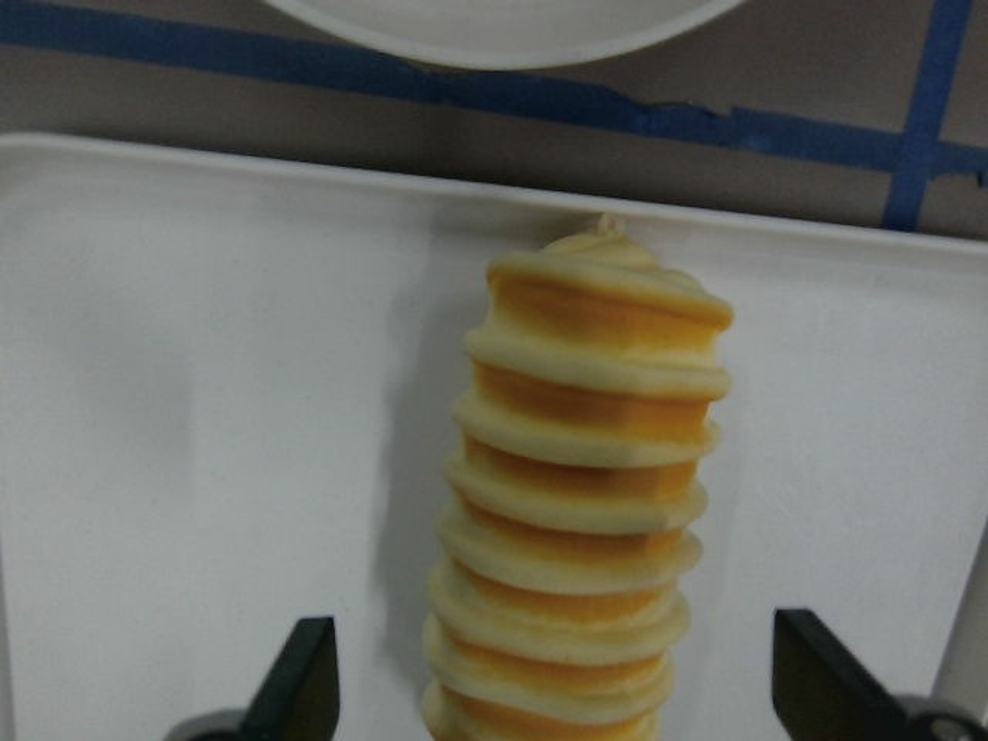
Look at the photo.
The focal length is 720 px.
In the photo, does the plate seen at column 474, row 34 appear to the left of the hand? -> yes
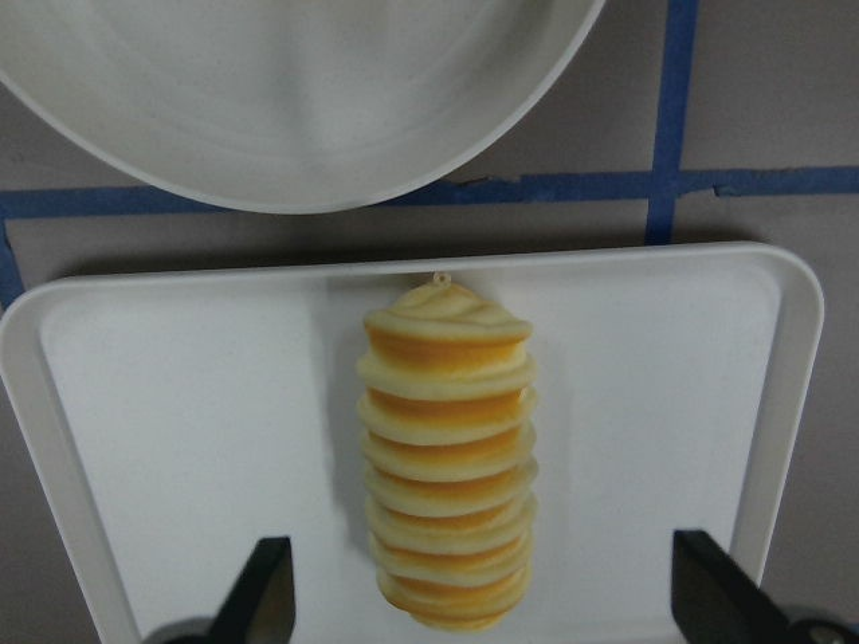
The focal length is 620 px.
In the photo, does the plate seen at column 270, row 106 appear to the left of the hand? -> yes
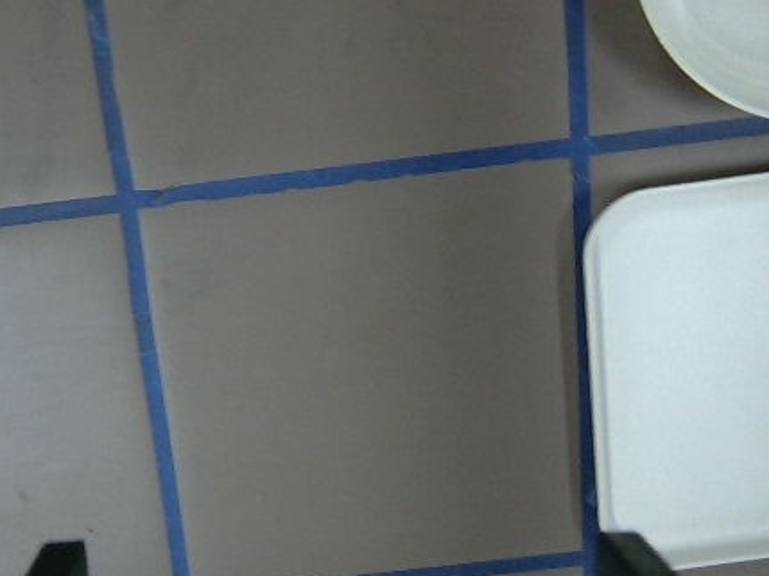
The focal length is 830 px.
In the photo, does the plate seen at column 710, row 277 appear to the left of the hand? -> no
